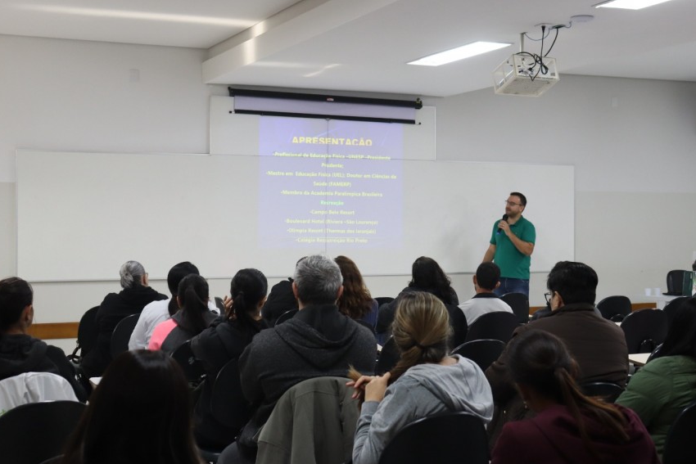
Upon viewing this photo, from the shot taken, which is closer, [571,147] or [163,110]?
[163,110]

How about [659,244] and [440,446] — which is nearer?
[440,446]

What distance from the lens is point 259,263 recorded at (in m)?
8.02

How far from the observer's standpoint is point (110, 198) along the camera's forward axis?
7.49 m

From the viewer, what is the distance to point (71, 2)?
6122mm

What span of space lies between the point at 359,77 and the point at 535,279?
326cm

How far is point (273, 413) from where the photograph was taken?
8.70 feet

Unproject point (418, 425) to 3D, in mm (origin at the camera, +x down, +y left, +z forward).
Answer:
(527, -190, 2198)

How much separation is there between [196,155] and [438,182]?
2.58 meters

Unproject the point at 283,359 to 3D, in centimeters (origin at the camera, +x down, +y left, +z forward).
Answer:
(44, 22, 277)

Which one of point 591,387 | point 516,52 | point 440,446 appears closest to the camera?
point 440,446

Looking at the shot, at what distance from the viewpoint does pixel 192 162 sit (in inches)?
305

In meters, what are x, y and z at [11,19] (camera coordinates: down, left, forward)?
(-1.73, 2.74, 6.65)

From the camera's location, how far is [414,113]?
27.9ft

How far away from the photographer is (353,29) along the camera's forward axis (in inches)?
221

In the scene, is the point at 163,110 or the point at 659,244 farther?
the point at 659,244

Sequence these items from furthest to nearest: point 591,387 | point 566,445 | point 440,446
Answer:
1. point 591,387
2. point 440,446
3. point 566,445

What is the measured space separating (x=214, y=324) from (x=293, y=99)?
481cm

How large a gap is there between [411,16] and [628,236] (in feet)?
18.2

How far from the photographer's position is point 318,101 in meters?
8.13

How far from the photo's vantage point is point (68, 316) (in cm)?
742

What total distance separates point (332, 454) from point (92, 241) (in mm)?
5332

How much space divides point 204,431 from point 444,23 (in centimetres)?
322
